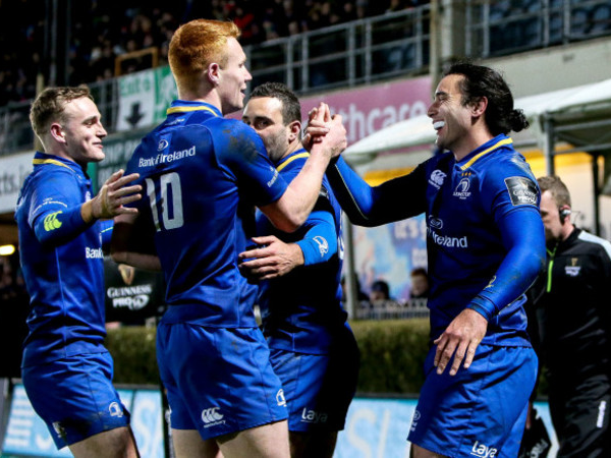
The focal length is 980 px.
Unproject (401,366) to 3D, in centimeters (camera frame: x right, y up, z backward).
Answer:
(91, -131, -933)

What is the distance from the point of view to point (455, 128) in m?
4.18

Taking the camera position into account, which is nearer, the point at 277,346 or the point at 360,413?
the point at 277,346

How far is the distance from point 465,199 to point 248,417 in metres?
1.24

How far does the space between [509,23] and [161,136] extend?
11.6 metres

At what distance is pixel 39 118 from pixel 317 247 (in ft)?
5.78

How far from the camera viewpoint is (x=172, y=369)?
12.3 ft

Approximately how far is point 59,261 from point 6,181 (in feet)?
54.2

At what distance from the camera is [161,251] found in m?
3.80

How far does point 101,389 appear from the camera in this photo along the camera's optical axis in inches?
181

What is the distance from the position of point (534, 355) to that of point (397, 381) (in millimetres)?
5389

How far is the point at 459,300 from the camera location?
4.02 m

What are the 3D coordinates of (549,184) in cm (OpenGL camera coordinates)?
(158, 29, -637)

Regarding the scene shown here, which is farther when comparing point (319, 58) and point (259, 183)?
point (319, 58)

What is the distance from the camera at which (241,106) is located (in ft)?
13.2

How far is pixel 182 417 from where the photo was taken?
392cm

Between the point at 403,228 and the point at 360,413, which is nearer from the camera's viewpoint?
the point at 360,413

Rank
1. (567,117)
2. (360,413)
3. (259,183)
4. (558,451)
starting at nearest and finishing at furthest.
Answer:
1. (259,183)
2. (558,451)
3. (360,413)
4. (567,117)

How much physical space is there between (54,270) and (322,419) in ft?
4.73

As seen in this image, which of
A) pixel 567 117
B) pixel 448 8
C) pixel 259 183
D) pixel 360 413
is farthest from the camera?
pixel 448 8

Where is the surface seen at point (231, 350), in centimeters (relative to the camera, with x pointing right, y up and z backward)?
(-27, -45, -365)

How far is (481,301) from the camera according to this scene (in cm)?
353

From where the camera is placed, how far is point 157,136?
151 inches
